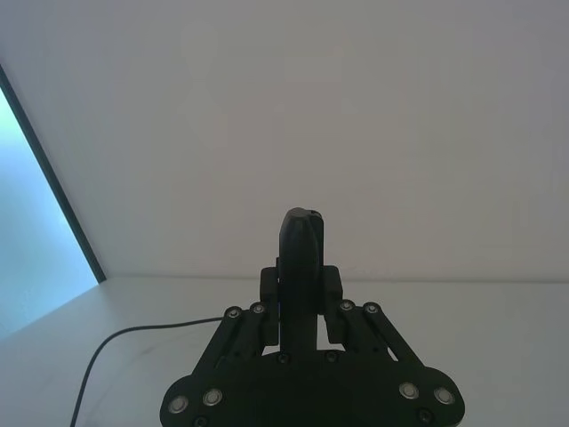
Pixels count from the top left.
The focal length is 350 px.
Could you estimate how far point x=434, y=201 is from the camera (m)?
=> 0.449 m
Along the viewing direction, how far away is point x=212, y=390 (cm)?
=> 10.2 cm
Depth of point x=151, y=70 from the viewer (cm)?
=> 56.9 cm
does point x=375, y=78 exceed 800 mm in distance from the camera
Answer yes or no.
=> No
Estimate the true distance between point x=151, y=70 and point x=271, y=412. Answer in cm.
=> 59.6 cm
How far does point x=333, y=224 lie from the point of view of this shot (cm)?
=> 53.3 cm
